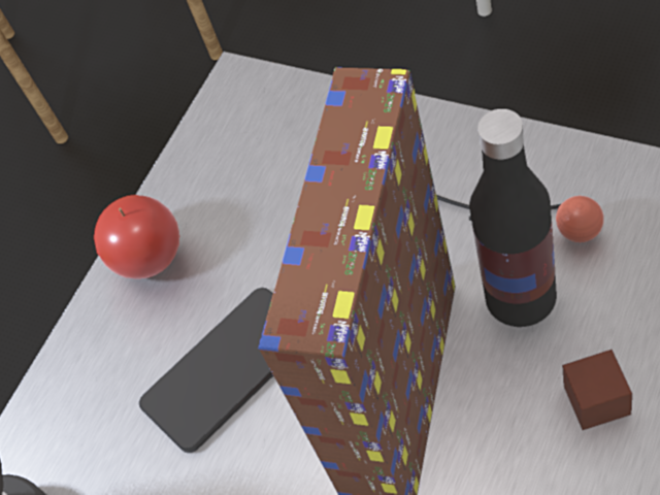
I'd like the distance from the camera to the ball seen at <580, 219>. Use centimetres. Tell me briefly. Close to 94.8 cm.
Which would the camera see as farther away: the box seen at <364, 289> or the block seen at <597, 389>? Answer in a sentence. The block is the farther one.
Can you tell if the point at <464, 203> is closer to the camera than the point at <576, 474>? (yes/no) no
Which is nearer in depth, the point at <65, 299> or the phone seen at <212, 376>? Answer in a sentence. Pretty sure it's the phone seen at <212, 376>.
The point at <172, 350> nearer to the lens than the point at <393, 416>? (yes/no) no
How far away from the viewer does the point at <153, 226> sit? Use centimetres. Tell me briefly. 100.2 cm.
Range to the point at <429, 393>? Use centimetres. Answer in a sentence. It's about 90.1 cm away.
